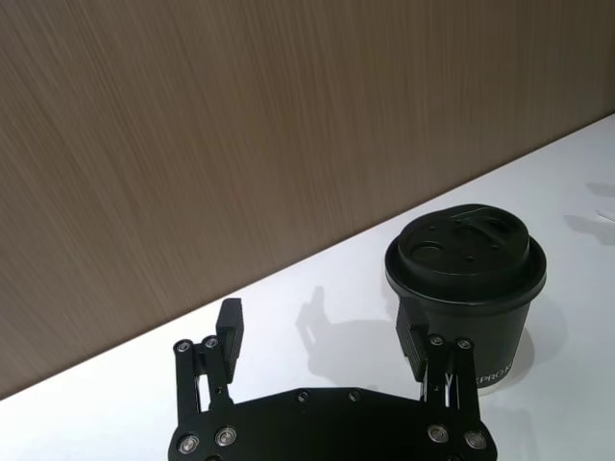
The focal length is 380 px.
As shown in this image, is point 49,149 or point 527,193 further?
point 527,193

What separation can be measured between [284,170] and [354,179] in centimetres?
8.7

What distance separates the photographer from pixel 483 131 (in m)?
0.493

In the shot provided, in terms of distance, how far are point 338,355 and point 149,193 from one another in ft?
0.702

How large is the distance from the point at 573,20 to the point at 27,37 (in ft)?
1.982

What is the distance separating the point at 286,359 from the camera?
31.5 centimetres

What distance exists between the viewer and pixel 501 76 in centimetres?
47.0

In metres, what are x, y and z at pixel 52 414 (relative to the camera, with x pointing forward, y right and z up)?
(0.316, -0.215, -0.154)

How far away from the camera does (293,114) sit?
0.365 m

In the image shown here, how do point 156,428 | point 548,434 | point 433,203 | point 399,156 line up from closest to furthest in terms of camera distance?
point 548,434
point 156,428
point 399,156
point 433,203

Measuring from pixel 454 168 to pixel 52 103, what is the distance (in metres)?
0.439

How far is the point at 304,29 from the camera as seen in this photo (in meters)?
0.338

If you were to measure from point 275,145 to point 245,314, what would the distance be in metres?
0.169

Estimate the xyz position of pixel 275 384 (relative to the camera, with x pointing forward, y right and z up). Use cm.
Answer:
(29.6, -2.5, -11.9)

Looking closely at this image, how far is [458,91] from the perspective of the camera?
448 mm

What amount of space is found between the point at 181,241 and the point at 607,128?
0.633 meters

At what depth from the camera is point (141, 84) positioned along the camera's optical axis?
0.977ft

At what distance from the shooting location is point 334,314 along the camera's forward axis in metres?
0.347

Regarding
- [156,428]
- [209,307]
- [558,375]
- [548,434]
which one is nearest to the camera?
[548,434]

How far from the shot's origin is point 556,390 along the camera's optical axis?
0.239 metres

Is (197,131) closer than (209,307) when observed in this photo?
Yes

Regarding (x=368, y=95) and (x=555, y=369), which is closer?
(x=555, y=369)

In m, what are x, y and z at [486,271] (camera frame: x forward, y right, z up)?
(0.193, 0.092, -0.020)
